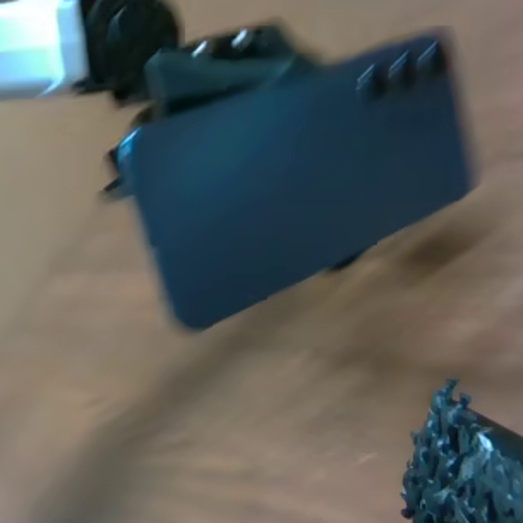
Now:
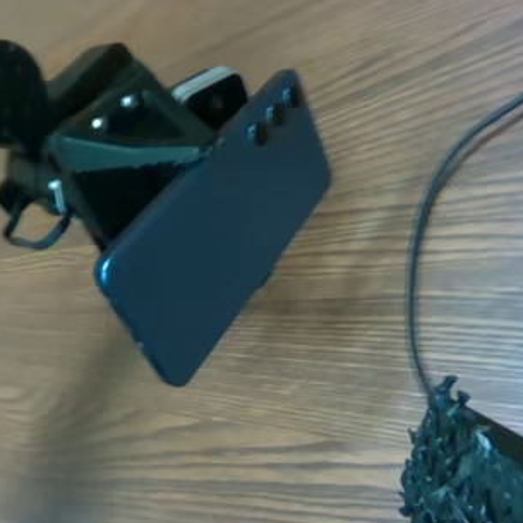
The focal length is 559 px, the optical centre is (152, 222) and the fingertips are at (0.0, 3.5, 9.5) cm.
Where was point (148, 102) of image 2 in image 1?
[264, 43]
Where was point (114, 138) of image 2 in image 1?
[212, 61]
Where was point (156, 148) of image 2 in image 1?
[250, 61]
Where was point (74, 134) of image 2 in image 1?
[169, 53]
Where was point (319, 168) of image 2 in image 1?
[455, 163]
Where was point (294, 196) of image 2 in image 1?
[411, 183]
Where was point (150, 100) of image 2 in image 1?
[267, 42]
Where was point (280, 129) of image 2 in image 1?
[407, 93]
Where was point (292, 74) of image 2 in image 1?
[443, 35]
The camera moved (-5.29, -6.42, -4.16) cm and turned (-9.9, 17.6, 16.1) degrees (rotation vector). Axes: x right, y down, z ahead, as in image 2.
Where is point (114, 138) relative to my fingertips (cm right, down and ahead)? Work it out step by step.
Same point in image 1: (212, 61)
Lens distortion: small
Without the rotation = (212, 61) rotated by (9.9, -17.6, -16.1) degrees = (-29, -42)
Disparity in y = -42 − 138 = -180 px
Pixels from centre = -42 − 222 = -264 px
Depth = (focal length × move down − pixels from centre × move ahead) / disparity = (559 × (-6.42) − (-264) × (-4.16)) / (-180) = (-3588.78 − 1098.24) / (-180) = -4687.02 / (-180) = 26.0 cm
Right of the camera = (x − centre x) × depth / focal length = (114 − 152) × 26.0 / 559 = -1.8 cm
Down from the camera = (y − centre y) × depth / focal length = (138 − 222) × 26.0 / 559 = -3.9 cm
Offset = (right, down, depth) − fingertips = (-1.8, -3.9, 26.0) − (0.0, 3.5, 9.5) = (-1.8, -7.4, 16.5) cm
Between the fingers? no
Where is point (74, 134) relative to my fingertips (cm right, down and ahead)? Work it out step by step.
Same point in image 1: (169, 53)
Lens distortion: small
Without the rotation = (169, 53) rotated by (9.9, -17.6, -16.1) degrees = (-80, -43)
Disparity in y = -43 − 134 = -177 px
Pixels from centre = -43 − 222 = -265 px
Depth = (focal length × move down − pixels from centre × move ahead) / disparity = (559 × (-6.42) − (-265) × (-4.16)) / (-177) = (-3588.78 − 1102.4) / (-177) = -4691.18 / (-177) = 26.5 cm
Right of the camera = (x − centre x) × depth / focal length = (74 − 152) × 26.5 / 559 = -3.7 cm
Down from the camera = (y − centre y) × depth / focal length = (134 − 222) × 26.5 / 559 = -4.2 cm
Offset = (right, down, depth) − fingertips = (-3.7, -4.2, 26.5) − (0.0, 3.5, 9.5) = (-3.7, -7.7, 17.0) cm
Between the fingers? no
